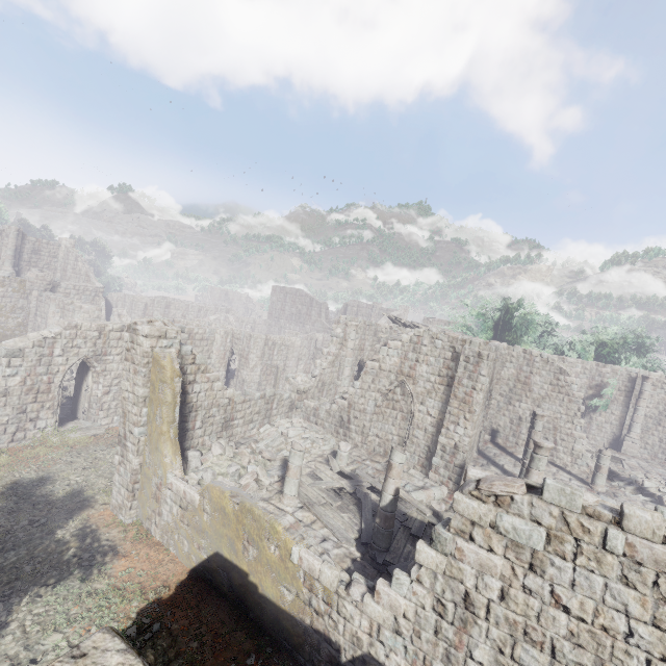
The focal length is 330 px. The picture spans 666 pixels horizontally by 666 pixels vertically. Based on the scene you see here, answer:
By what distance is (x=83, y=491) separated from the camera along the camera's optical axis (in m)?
13.7

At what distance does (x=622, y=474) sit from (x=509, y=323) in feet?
54.9

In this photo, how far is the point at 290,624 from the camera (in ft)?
27.2

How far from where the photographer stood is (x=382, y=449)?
58.2 ft

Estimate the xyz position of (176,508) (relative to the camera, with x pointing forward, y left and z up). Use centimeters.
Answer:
(1102, 518, -580)

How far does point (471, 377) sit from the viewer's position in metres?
15.2

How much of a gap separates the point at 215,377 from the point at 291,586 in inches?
348

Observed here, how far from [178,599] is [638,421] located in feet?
110

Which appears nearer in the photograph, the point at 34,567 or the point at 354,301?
the point at 34,567

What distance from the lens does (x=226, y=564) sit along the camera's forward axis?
960 centimetres

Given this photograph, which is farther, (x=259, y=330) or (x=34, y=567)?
(x=259, y=330)

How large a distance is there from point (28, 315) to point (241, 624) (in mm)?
36165

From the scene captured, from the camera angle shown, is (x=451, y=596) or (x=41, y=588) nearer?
(x=451, y=596)

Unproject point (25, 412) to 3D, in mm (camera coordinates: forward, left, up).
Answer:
(16641, 15367, -3978)

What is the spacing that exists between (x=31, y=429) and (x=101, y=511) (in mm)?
8107

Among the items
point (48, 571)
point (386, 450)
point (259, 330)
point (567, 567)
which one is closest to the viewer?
point (567, 567)

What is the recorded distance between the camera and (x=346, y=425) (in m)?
18.8

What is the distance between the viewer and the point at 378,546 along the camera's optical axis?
32.9 ft

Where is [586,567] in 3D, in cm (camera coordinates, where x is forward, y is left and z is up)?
(537, -409, -378)

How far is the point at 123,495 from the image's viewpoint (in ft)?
40.3

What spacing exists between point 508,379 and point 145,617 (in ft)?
76.0

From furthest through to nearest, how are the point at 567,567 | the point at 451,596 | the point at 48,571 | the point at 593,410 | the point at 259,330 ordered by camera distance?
1. the point at 259,330
2. the point at 593,410
3. the point at 48,571
4. the point at 451,596
5. the point at 567,567

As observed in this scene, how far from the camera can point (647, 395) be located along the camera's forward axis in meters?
26.4
